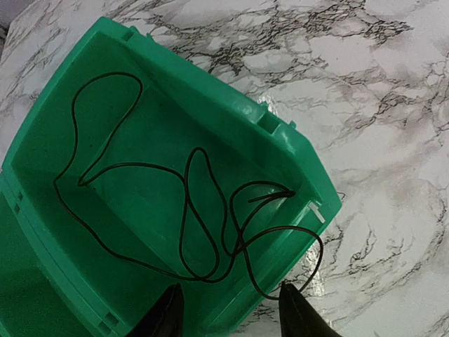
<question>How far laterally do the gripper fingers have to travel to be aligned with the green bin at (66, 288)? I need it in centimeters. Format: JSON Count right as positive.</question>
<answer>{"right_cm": -8.5}</answer>
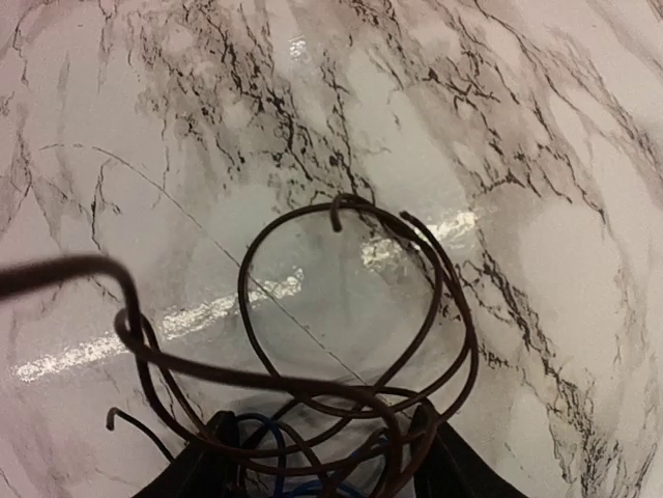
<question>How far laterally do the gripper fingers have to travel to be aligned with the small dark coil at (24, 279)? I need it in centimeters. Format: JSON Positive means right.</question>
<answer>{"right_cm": -11.4}</answer>
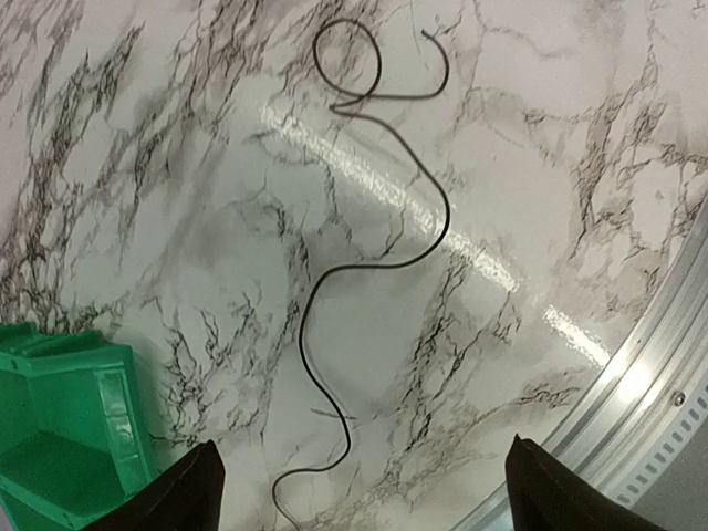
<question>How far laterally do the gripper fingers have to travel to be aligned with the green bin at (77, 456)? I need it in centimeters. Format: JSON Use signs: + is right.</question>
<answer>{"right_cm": -24.2}</answer>
